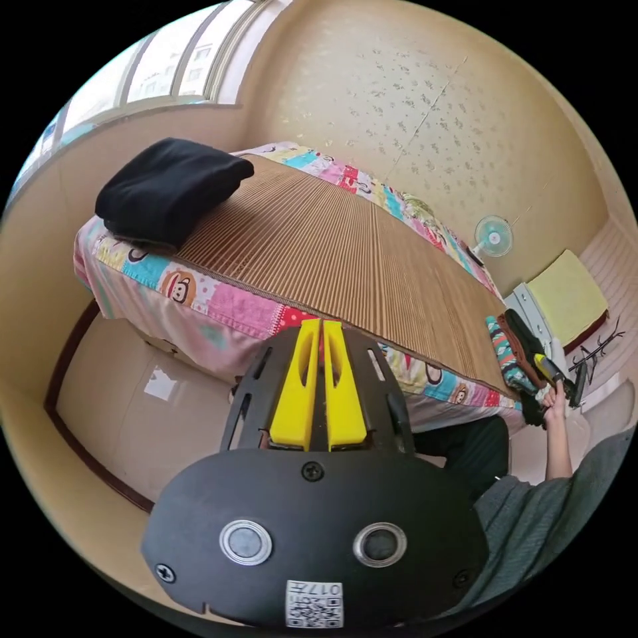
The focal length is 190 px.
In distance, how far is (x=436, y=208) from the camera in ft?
4.771

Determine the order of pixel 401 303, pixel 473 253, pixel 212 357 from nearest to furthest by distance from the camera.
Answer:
pixel 212 357
pixel 401 303
pixel 473 253

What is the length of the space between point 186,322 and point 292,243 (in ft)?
1.041

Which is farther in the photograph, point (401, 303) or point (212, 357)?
point (401, 303)

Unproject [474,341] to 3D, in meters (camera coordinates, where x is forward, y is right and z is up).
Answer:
(0.628, 0.635, -0.065)

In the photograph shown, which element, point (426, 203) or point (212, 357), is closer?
point (212, 357)

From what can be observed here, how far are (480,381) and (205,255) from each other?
0.894m

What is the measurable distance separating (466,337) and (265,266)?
29.53 inches

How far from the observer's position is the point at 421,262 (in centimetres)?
75.5

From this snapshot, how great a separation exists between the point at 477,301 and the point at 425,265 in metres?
0.485

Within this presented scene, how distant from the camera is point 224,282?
32.8 cm

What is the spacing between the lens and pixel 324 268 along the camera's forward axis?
18.13 inches

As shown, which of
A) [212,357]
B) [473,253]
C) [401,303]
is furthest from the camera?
[473,253]

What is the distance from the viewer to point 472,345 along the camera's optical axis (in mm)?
602

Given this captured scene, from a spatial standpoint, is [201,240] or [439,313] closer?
[201,240]

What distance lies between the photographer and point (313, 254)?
470mm

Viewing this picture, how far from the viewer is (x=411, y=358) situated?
16.99 inches

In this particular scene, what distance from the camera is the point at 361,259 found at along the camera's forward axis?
549 mm

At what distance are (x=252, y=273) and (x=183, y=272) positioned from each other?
142mm

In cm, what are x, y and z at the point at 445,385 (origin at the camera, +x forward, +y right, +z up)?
(44.8, 35.0, -17.0)

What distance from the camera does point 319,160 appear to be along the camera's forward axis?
1082 millimetres

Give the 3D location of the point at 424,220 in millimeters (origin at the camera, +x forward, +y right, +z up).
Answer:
(1209, 806, 828)

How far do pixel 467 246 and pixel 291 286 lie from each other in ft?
6.790
